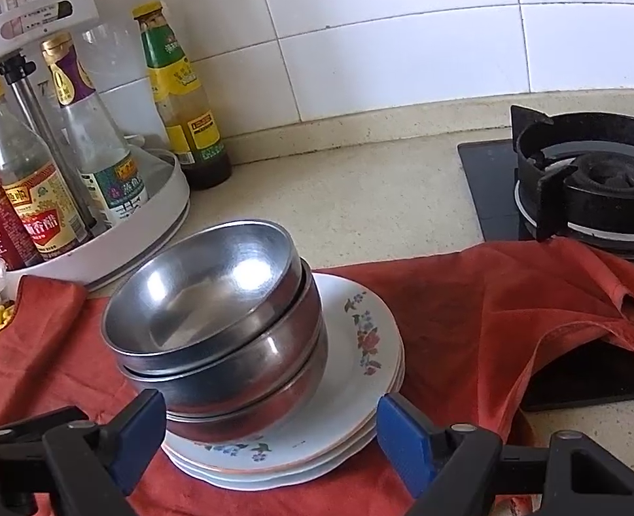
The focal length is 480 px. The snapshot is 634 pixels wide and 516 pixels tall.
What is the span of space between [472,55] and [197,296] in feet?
1.679

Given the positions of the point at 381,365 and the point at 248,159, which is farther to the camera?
the point at 248,159

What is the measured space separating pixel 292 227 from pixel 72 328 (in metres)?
0.255

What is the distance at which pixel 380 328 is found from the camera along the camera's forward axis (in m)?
0.317

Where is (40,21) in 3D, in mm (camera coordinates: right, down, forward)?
(-276, -249, 400)

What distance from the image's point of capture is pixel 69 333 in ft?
1.455

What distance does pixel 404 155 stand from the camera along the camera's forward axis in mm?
607

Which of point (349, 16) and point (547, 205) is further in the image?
point (349, 16)

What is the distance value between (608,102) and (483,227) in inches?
13.75

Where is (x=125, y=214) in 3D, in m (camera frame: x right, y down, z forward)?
(-0.208, -0.050, 0.506)

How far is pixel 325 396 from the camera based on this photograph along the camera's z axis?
0.284m

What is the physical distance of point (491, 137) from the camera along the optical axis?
603 mm

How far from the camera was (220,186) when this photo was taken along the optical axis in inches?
25.76

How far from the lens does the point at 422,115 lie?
0.635 m

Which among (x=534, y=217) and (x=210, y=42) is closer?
(x=534, y=217)

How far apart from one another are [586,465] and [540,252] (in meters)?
0.319

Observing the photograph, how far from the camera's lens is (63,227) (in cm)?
46.9

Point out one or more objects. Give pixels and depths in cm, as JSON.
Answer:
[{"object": "top steel bowl", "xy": [200, 284], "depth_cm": 27.9}]
